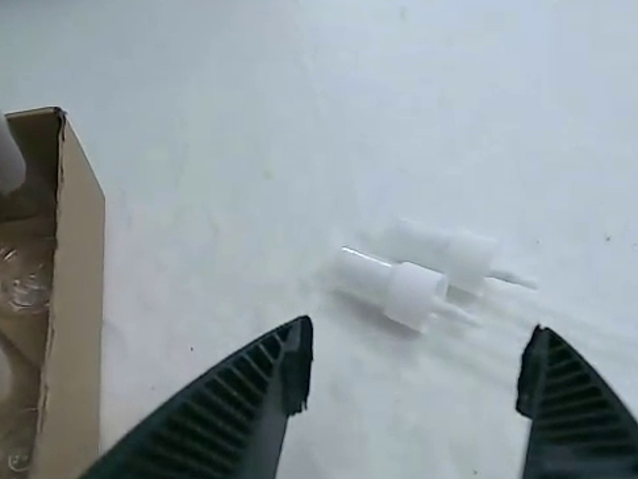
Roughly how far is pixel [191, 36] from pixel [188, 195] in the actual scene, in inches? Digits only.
5.0
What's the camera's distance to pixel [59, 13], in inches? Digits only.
14.8
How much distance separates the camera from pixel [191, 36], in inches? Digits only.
13.7
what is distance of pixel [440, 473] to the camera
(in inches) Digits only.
7.4
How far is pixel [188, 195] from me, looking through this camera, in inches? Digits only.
10.6
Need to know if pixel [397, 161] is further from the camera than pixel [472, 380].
Yep
